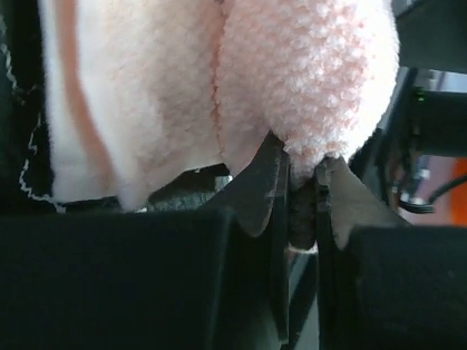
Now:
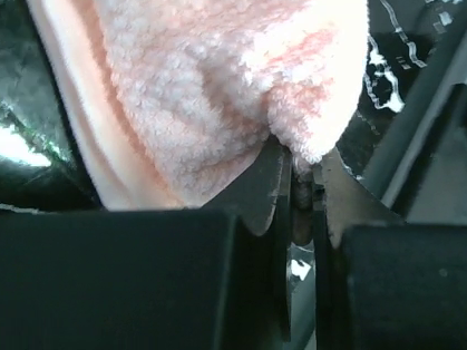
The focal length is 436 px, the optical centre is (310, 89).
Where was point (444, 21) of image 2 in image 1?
hidden
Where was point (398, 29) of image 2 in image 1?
hidden
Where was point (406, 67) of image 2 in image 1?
hidden
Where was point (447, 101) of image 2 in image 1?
[368, 142]
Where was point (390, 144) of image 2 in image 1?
hidden
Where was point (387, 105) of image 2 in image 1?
hidden
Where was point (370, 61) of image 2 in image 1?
hidden
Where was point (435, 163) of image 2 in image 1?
hidden
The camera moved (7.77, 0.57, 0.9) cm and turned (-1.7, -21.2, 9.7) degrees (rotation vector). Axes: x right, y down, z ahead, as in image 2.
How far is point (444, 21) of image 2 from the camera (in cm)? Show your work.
In image 1: hidden, so can't triangulate
Depth by eye ~ 29.3 cm
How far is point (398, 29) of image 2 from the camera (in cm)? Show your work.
In image 1: hidden, so can't triangulate
Depth by eye ~ 25.6 cm
